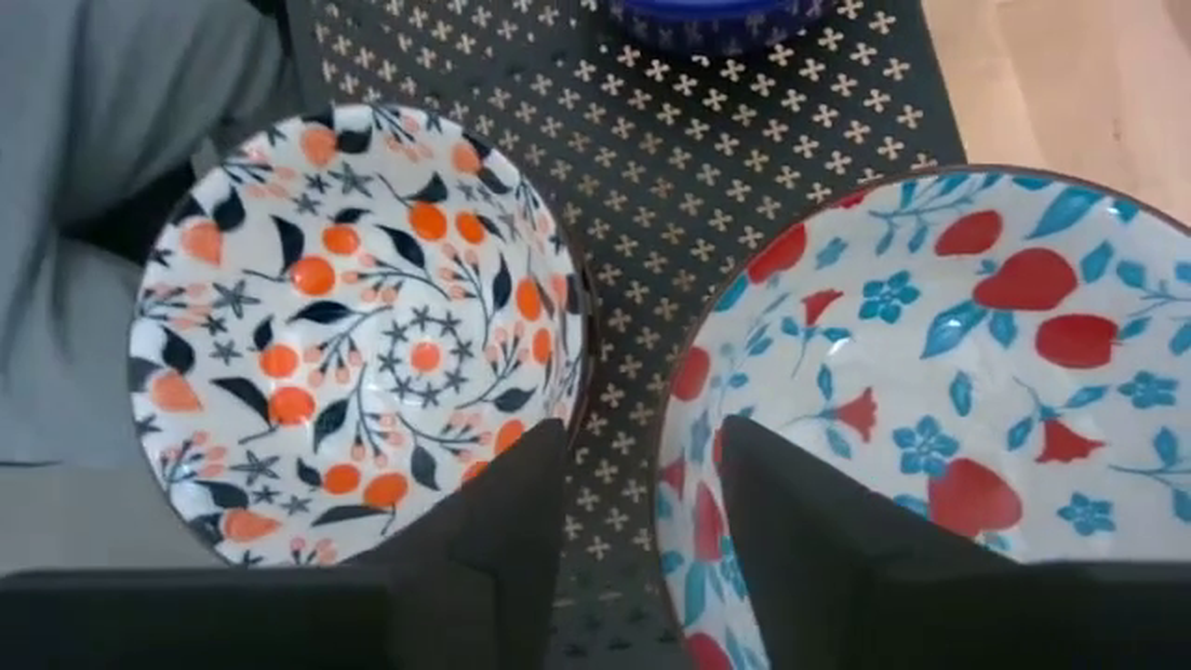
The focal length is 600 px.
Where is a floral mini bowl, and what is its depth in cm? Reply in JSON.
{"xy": [358, 343], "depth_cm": 19.1}
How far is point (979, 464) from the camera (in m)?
0.151
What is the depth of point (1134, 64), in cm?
29.4
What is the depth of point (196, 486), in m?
0.152
